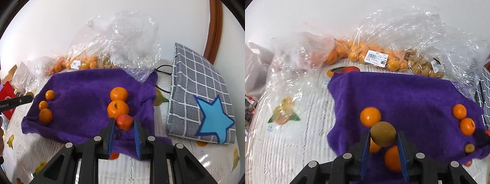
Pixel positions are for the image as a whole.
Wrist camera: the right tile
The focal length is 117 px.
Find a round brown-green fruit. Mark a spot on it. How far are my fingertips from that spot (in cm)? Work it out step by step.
Where the fingertips would meet: at (383, 134), depth ≈ 13.1 cm
Round brown-green fruit: at (383, 134), depth ≈ 11.4 cm
Forward = object depth − fingertip depth = 11.4 − 13.1 = -1.7 cm
Right of the fingertips ≈ 0.0 cm
Down from the fingertips ≈ -0.5 cm
Straight-line distance = √(forward² + right² + down²) = √((-1.7)² + 0.0² + (-0.5)²) = 1.8 cm
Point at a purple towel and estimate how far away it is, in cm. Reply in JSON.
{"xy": [413, 96], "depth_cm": 26.3}
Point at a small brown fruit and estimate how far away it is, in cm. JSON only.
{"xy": [469, 148], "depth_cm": 18.8}
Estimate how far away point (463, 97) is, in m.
0.28
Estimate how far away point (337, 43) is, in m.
0.29
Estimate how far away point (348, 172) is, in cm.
6.6
